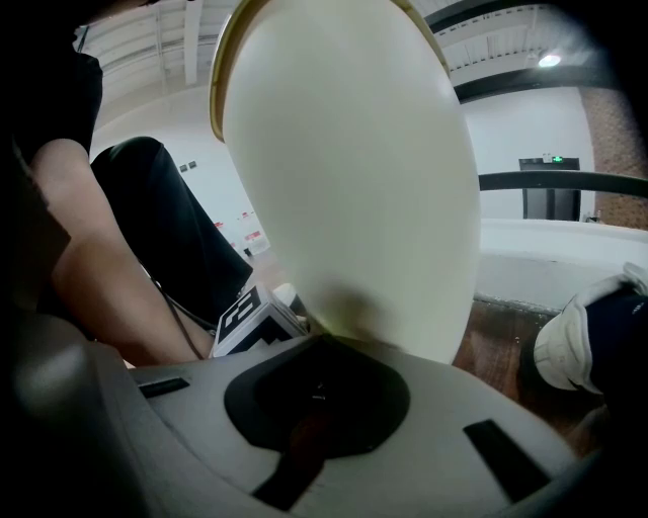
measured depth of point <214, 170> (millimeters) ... 1737
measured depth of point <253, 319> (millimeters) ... 101
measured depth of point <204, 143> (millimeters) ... 1580
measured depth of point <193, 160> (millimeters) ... 1565
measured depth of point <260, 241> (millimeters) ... 2088
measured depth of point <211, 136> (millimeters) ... 1608
